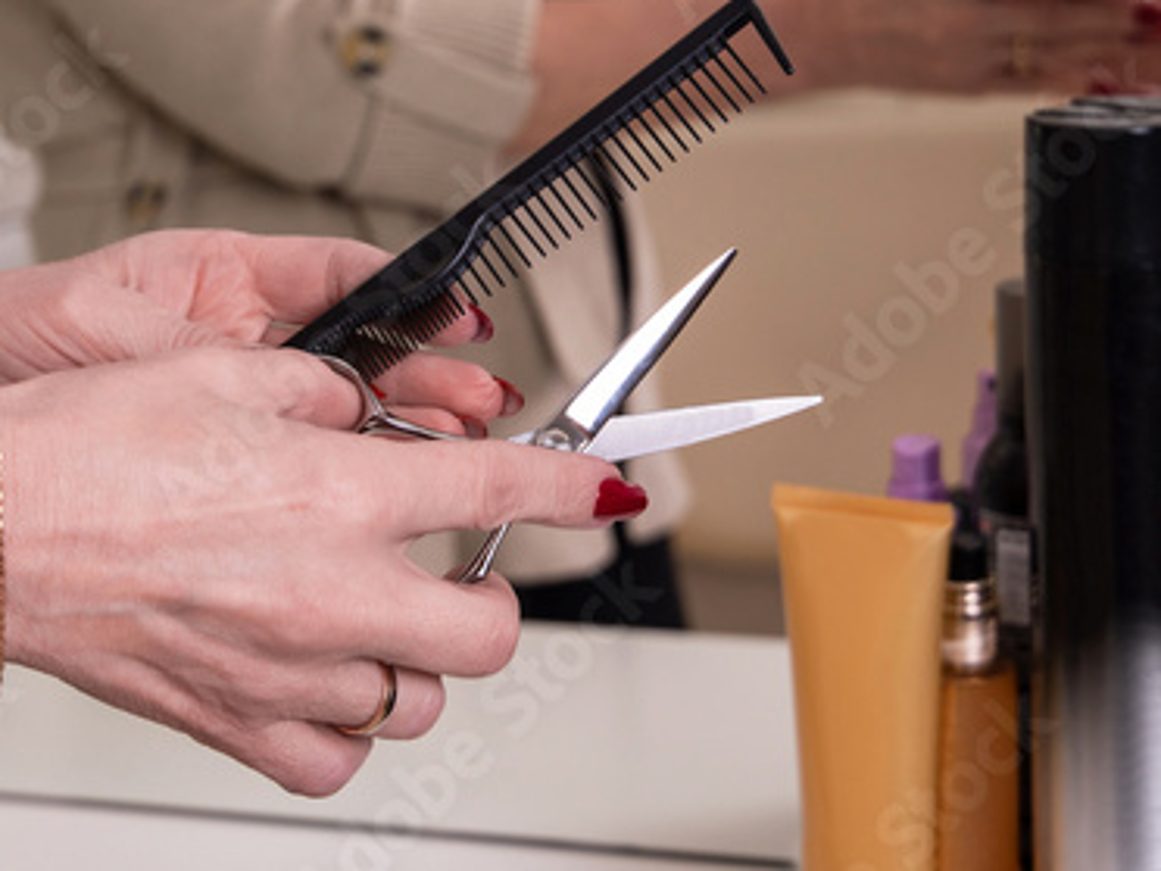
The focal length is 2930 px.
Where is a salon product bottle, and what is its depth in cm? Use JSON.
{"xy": [1009, 479], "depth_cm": 84.7}
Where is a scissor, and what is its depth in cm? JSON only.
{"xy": [607, 401], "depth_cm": 75.8}
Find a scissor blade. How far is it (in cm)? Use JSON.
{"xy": [685, 426], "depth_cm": 75.5}
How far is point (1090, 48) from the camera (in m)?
1.104
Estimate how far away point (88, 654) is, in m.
0.691
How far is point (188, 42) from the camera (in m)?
1.111
